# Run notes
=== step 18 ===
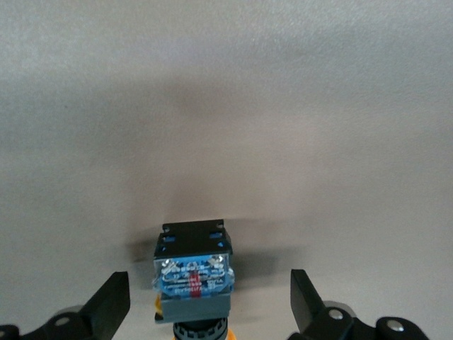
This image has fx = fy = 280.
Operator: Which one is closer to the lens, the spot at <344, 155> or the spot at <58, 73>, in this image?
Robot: the spot at <58, 73>
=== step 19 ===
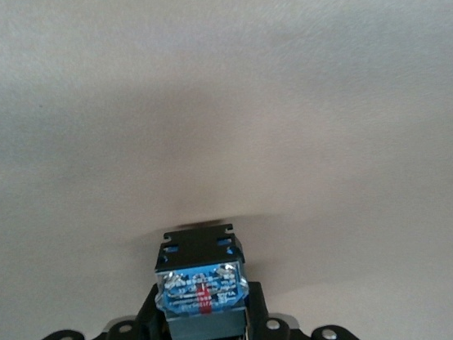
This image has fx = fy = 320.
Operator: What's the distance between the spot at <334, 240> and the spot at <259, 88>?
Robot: 87 millimetres
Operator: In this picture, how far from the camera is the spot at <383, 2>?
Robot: 126 millimetres
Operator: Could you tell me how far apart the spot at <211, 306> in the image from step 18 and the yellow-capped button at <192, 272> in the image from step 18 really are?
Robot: 22 millimetres
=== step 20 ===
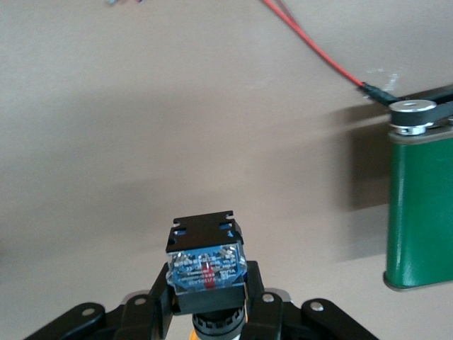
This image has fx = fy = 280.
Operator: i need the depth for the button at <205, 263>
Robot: 122 millimetres
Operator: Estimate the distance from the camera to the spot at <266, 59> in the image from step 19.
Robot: 129 millimetres
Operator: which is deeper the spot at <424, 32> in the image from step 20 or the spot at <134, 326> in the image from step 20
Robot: the spot at <424, 32> in the image from step 20
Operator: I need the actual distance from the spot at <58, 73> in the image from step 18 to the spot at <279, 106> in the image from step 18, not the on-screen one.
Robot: 94 millimetres
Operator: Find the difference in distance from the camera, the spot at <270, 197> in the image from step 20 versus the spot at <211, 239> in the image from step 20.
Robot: 168 millimetres
